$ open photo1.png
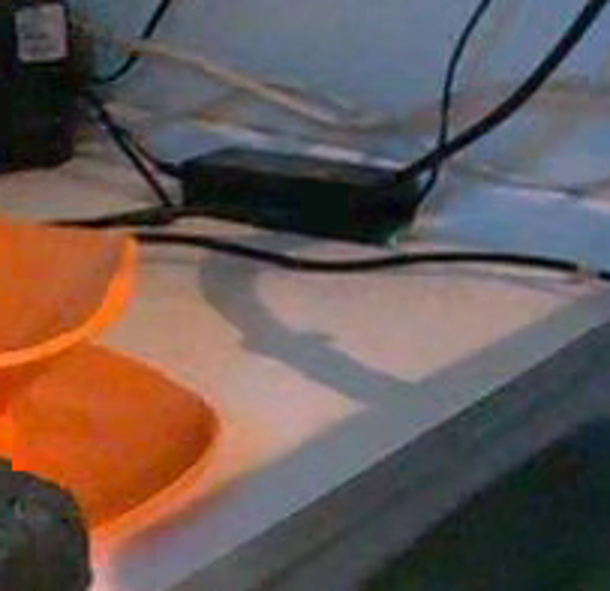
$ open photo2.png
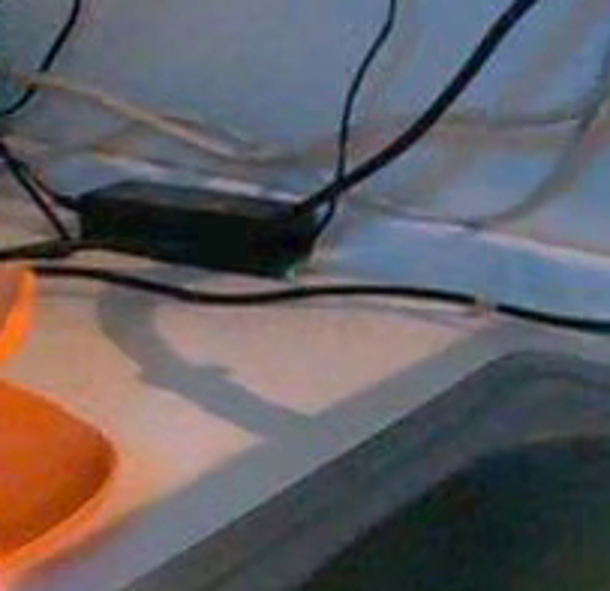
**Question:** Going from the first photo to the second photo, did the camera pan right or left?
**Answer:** Right.

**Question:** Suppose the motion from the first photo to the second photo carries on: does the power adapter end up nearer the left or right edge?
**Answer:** Left.

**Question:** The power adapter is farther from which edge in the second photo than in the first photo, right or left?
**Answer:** Right.

